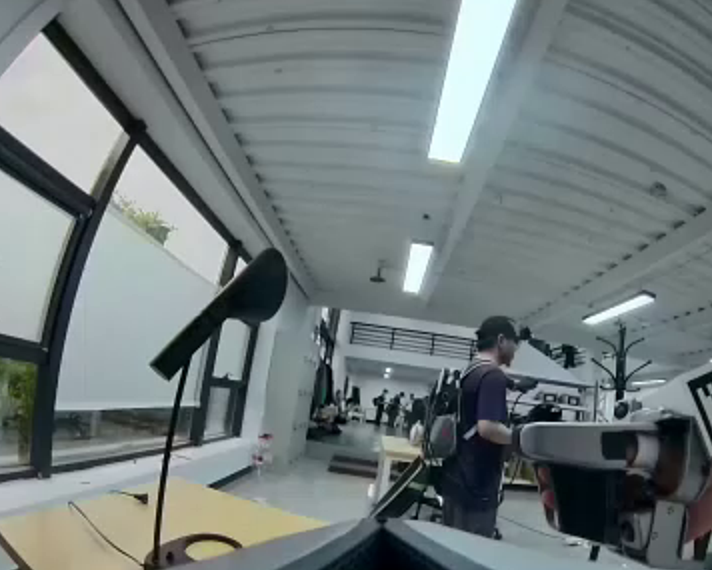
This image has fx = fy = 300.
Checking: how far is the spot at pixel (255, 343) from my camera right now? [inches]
150.0 inches
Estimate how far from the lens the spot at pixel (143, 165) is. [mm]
1940 millimetres
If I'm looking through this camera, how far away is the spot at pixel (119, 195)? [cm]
175.9 centimetres
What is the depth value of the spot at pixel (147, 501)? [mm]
568 millimetres
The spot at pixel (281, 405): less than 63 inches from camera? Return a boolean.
False
